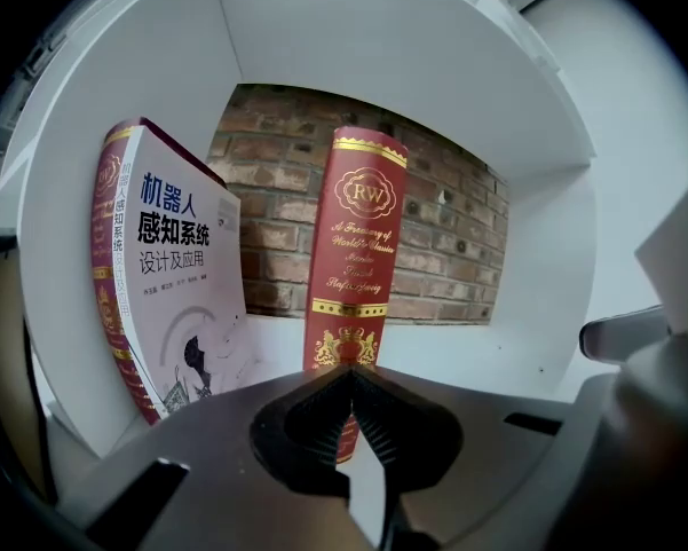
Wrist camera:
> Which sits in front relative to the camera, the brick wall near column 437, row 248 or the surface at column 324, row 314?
The surface at column 324, row 314.
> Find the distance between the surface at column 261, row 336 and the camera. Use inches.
11 in.
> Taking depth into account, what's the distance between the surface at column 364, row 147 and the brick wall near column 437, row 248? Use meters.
0.37 m.
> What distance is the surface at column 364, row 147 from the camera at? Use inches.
4 in.
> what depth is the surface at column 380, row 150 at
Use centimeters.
10 cm.
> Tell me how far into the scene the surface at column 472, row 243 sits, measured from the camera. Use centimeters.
42 cm.
